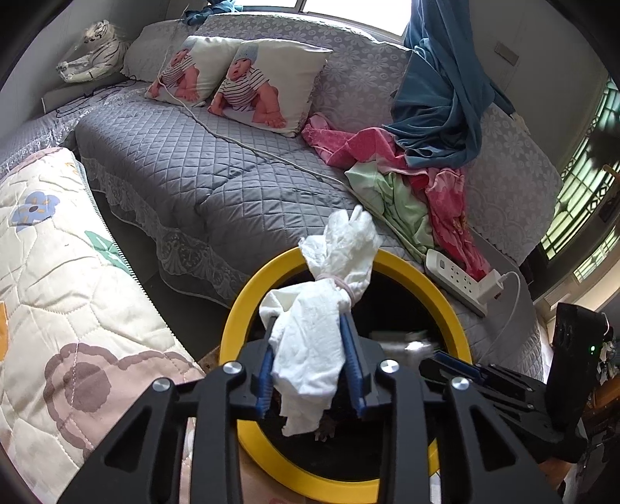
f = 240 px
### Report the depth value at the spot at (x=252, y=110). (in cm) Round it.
66

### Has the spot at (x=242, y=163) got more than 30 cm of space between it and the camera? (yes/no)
Yes

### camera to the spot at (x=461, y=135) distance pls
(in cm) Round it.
58

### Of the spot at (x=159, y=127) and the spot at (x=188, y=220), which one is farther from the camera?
spot at (x=159, y=127)

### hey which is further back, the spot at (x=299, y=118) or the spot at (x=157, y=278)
spot at (x=299, y=118)

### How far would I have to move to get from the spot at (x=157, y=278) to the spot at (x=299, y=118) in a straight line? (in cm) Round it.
67

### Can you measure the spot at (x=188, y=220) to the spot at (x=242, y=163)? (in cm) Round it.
18

